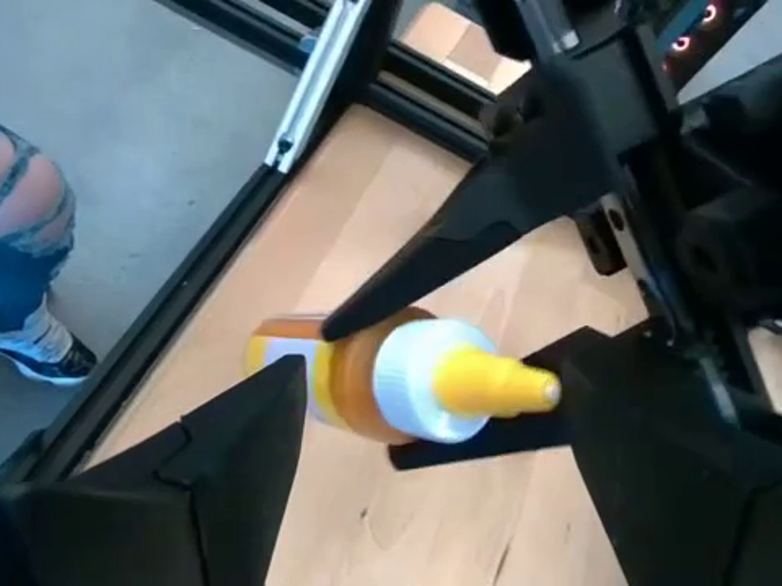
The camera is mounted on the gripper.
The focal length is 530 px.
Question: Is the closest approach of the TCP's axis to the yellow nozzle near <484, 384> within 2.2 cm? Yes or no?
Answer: yes

